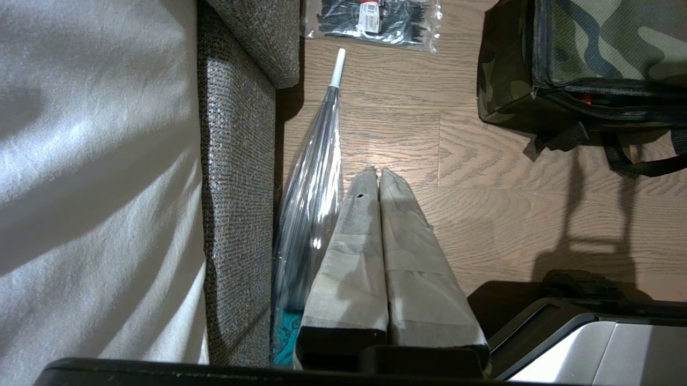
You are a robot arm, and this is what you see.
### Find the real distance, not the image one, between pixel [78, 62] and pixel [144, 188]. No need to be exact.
~7cm.

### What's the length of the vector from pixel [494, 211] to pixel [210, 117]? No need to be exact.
~49cm.

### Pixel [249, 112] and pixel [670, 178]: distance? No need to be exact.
~70cm.

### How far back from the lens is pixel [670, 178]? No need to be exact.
~58cm.

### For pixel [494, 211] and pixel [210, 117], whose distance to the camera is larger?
Pixel [494, 211].

